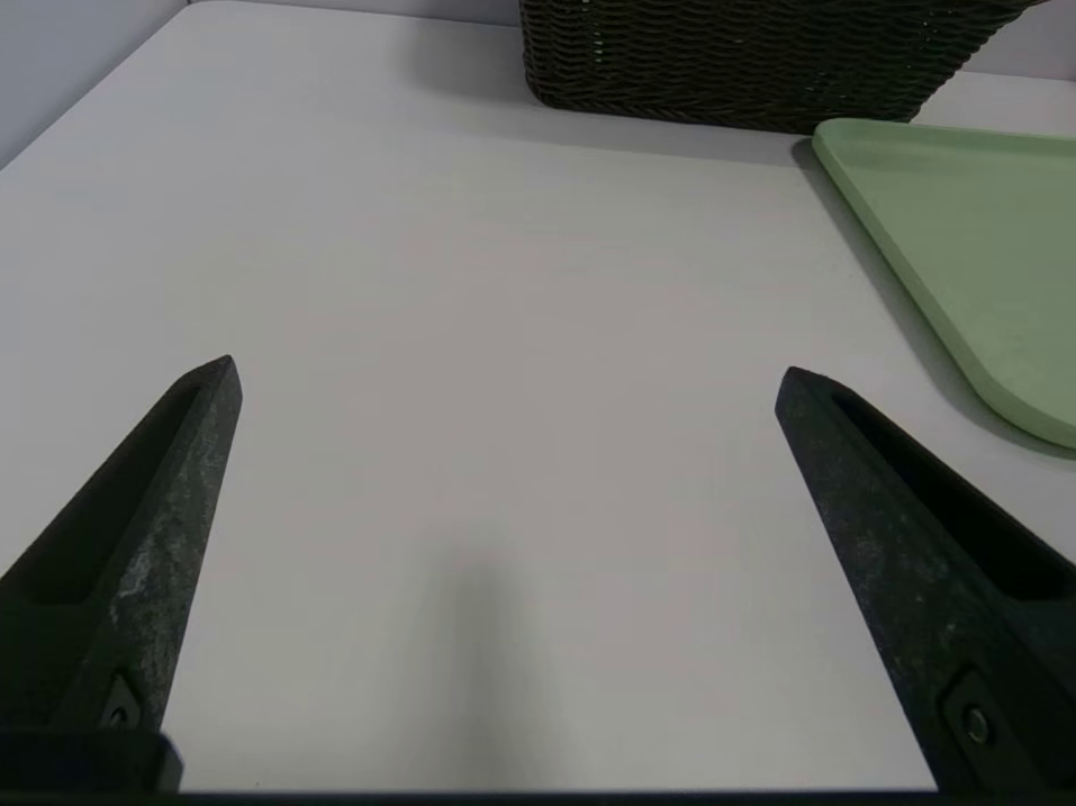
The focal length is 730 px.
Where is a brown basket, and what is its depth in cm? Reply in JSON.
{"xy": [759, 62], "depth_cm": 40.2}
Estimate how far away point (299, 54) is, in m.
0.487
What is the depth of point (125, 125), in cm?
39.3
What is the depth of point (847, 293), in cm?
31.8
